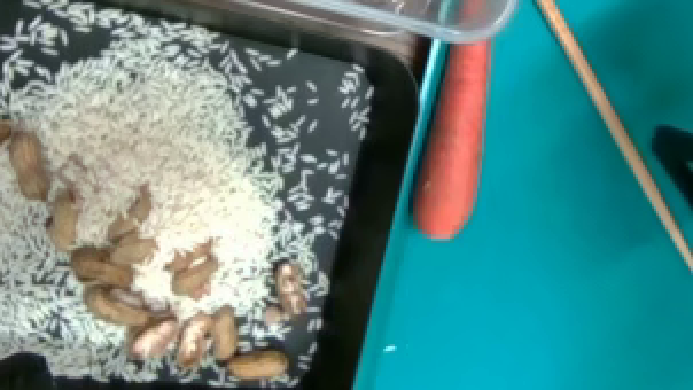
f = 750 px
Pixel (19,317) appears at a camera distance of 13 inches.
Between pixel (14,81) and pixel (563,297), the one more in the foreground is pixel (14,81).
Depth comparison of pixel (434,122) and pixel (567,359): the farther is pixel (567,359).
